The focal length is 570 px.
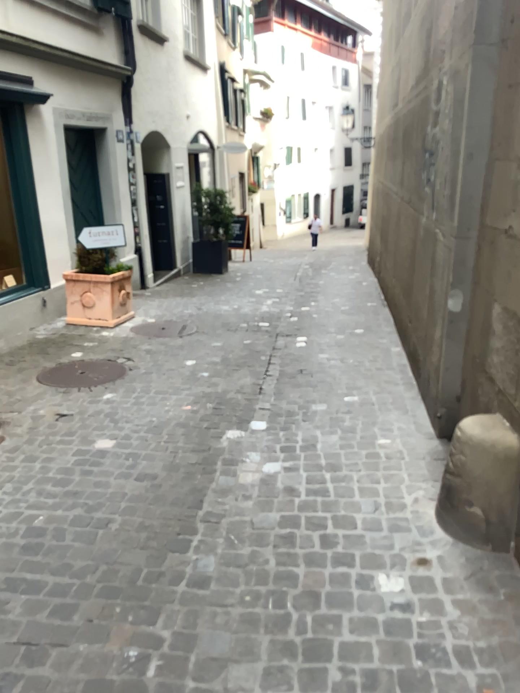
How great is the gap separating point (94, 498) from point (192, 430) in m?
0.88

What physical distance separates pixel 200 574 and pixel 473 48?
9.15 ft

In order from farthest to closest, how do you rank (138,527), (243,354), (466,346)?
1. (243,354)
2. (466,346)
3. (138,527)

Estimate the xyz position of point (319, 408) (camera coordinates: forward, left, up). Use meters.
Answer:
(3.74, -0.40, -0.46)

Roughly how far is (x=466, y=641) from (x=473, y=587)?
29 centimetres

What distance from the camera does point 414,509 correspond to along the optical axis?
256cm

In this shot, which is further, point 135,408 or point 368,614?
point 135,408

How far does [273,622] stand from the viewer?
1.94 meters

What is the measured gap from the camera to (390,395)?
3.90m

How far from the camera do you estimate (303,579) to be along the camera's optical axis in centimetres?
214

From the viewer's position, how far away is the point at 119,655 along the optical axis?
5.93ft

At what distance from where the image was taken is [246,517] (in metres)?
2.56

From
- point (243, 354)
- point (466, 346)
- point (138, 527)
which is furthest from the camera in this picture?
point (243, 354)

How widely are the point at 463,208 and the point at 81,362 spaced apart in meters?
3.21

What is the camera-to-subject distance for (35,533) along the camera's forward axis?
2.43 m

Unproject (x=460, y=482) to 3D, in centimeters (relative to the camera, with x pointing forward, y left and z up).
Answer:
(235, -83, -59)

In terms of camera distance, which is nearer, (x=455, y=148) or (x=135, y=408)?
(x=455, y=148)

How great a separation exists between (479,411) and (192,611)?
169 centimetres

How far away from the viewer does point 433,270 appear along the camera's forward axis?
3.51 meters

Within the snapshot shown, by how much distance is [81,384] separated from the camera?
423cm

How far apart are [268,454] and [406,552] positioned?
104 centimetres

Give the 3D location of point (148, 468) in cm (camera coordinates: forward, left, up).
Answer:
(299, 58, -68)

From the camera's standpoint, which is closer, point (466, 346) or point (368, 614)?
point (368, 614)
